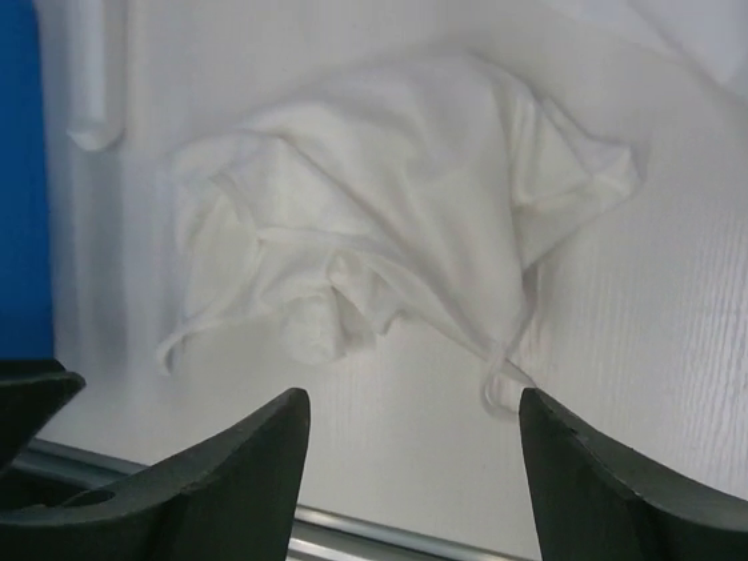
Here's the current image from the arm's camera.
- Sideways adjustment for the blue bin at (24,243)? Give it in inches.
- Left by 13.0 inches
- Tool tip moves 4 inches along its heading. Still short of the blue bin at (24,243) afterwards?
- Yep
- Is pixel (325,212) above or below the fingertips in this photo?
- Above
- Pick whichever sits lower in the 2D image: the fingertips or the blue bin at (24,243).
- The fingertips
